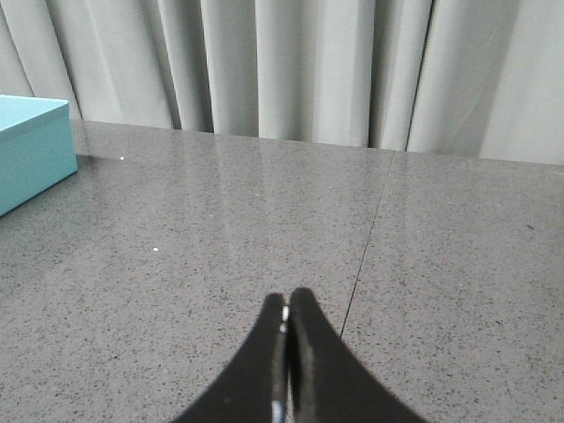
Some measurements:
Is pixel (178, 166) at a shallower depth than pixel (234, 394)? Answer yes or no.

No.

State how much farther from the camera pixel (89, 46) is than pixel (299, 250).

12.4 inches farther.

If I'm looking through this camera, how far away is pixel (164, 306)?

16.5 inches, roughly.

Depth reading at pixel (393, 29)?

About 25.1 inches from the camera.

